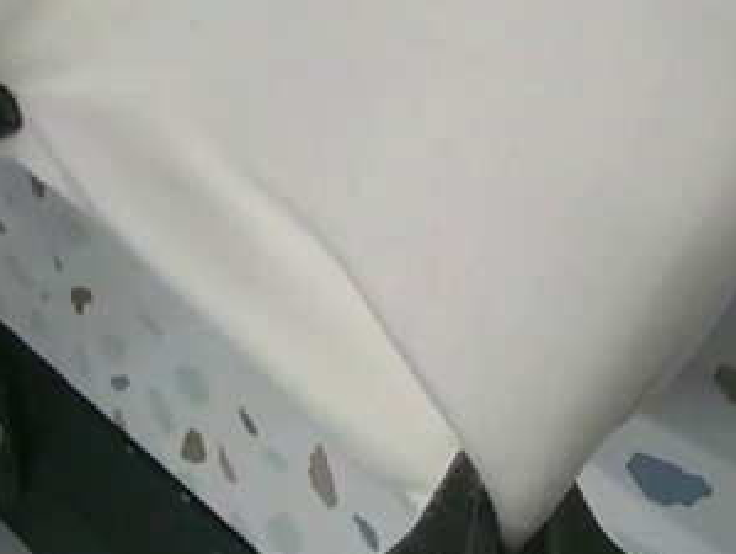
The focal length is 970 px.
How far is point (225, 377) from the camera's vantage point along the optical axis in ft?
1.026

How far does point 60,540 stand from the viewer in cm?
46.9

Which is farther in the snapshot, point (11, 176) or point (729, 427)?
point (11, 176)

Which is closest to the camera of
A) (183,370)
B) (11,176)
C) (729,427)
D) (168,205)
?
(729,427)

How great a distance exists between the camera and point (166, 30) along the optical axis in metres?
0.251

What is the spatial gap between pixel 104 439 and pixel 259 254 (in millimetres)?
190

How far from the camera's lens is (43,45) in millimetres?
280

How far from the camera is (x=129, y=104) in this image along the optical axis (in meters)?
0.266

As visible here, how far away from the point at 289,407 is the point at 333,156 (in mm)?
100

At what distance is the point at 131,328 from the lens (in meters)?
0.353

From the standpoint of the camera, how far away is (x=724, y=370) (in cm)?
17.0

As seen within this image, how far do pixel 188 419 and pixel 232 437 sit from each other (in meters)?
0.026

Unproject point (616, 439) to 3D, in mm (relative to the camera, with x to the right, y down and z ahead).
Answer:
(52, 34, 195)

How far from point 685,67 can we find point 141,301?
0.232 m

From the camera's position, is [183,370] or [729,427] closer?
[729,427]

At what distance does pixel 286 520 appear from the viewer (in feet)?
1.026

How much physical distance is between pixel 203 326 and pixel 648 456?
16.4 centimetres

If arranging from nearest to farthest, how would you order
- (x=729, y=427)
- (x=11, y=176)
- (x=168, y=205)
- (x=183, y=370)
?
1. (x=729, y=427)
2. (x=168, y=205)
3. (x=183, y=370)
4. (x=11, y=176)

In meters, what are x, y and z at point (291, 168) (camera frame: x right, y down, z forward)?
(-0.016, -0.024, 0.224)

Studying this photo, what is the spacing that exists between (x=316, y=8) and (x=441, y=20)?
0.037 metres

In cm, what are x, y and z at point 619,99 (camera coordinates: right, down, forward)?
(4.1, -2.9, 15.7)

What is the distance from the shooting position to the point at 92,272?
36.1cm

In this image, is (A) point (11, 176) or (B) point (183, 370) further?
(A) point (11, 176)
